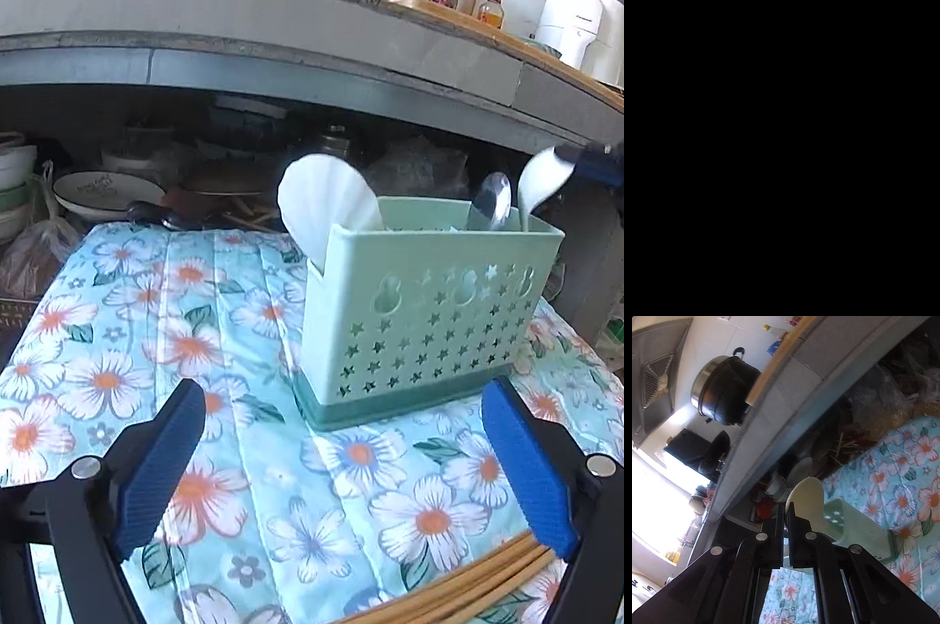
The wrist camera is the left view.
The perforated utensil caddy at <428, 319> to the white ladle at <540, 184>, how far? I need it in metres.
0.133 m

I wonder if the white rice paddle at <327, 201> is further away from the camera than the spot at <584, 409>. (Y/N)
N

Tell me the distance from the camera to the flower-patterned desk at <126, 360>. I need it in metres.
0.274 m

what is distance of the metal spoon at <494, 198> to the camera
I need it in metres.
0.262 m

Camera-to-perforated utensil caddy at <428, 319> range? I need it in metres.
0.256 m

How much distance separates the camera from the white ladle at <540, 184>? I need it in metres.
0.259 m

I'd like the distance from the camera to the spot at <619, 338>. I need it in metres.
0.802 m

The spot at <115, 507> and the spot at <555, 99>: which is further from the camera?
the spot at <555, 99>

